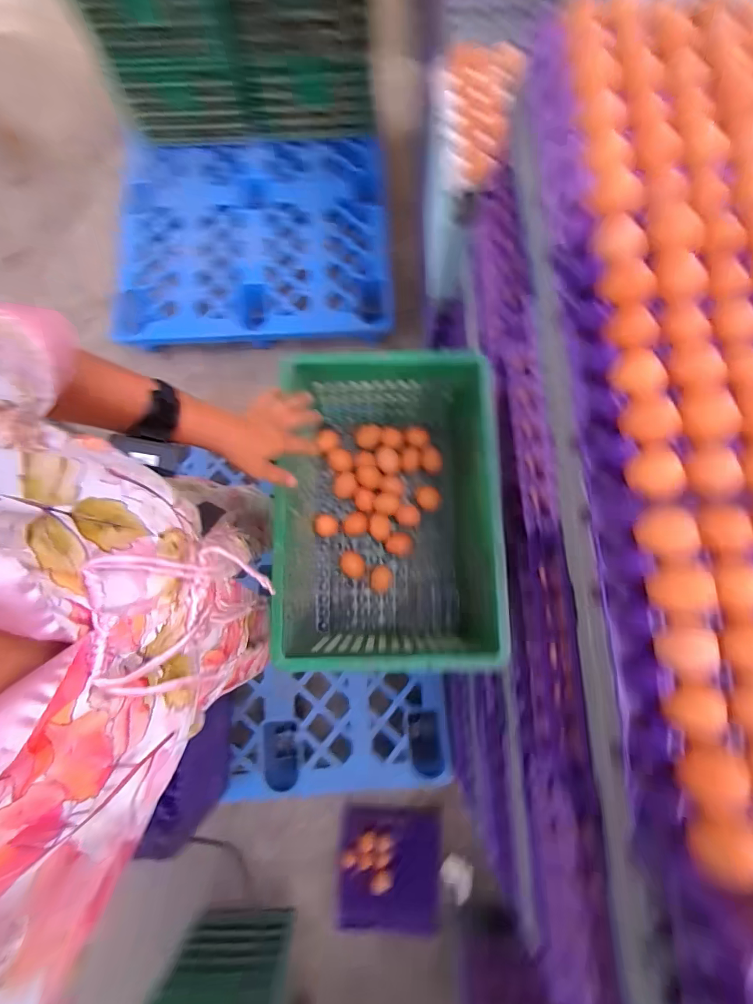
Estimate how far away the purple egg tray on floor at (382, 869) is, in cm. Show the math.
Edge pixels: (390, 806), (391, 932)
Actual span ≈ 36.4 cm
Span in the image = sqrt((391 - 390)^2 + (932 - 806)^2) = 126 px
Focal length ≈ 430 px
Distance = focal length * actual span / span in the image = 430 * 36.4 / 126 = 124.2 cm
